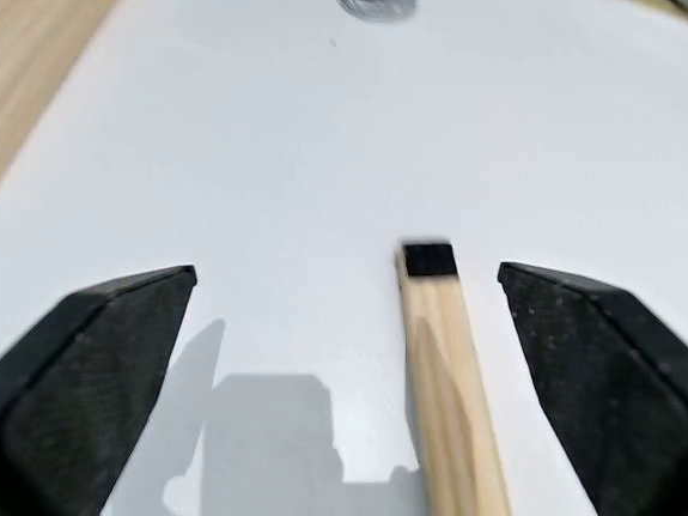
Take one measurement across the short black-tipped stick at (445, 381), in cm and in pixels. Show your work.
Physical span ≈ 2.7 cm
Edges: (409, 389), (479, 375)
Span in pixels = √((479 − 409)² + (389 − 375)²) = 71 px
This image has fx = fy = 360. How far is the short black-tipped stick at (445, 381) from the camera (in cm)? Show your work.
Distance from the camera = focal length × physical span / span in pixels = 360 × 2.7 / 71 = 13.7 cm
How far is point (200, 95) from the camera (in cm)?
19.8
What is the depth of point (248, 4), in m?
0.24
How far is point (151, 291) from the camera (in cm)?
8.0
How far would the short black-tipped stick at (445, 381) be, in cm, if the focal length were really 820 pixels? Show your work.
Distance from the camera = focal length × physical span / span in pixels = 820 × 2.7 / 71 = 31.2 cm
